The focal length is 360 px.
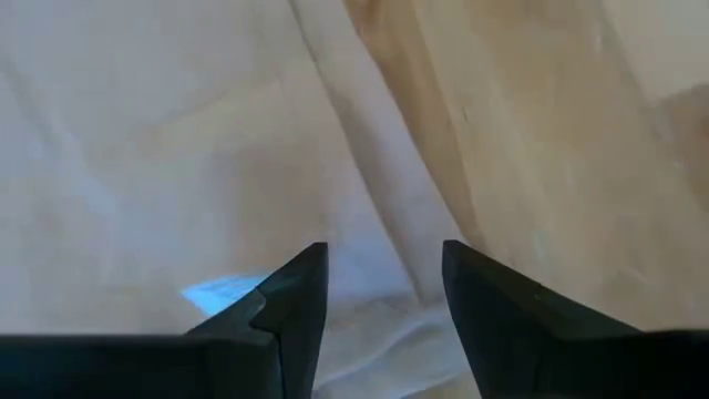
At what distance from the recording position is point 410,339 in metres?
0.120

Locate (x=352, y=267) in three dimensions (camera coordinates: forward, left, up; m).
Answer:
(0.123, 0.000, -0.023)

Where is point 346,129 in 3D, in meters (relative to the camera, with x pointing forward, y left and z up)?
(0.130, 0.002, 0.025)

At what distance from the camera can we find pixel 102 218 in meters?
0.127

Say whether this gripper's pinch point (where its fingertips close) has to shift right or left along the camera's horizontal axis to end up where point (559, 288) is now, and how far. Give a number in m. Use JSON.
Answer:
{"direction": "right", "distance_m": 0.060}

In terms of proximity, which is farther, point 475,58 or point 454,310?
point 475,58

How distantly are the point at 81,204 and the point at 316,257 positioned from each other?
3.83 inches

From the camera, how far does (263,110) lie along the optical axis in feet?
0.432

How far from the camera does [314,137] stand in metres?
0.130

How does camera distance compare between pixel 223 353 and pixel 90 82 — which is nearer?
pixel 223 353

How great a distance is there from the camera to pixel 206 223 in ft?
0.414

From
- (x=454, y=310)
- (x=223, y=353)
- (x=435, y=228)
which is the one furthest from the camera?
(x=435, y=228)

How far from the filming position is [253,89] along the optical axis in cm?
13.3

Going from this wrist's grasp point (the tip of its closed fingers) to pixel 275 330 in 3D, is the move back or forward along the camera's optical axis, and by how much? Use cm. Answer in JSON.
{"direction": "back", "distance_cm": 5.2}

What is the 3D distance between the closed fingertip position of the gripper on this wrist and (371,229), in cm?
1.8

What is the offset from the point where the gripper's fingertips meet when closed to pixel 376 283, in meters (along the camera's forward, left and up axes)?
(0.013, 0.003, -0.010)

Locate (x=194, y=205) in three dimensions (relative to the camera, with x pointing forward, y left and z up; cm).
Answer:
(12.7, 5.6, -0.2)

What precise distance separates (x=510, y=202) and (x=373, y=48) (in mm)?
75

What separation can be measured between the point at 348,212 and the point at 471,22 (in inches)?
3.36

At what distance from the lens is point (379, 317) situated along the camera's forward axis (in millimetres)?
121

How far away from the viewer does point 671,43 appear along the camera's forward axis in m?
0.132

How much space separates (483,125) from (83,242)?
148 millimetres

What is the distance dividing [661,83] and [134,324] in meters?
0.206

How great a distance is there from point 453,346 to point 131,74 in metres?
0.152

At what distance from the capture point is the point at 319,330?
91mm

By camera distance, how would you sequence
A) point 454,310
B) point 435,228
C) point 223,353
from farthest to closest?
point 435,228 > point 454,310 > point 223,353

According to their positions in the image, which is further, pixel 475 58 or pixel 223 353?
pixel 475 58
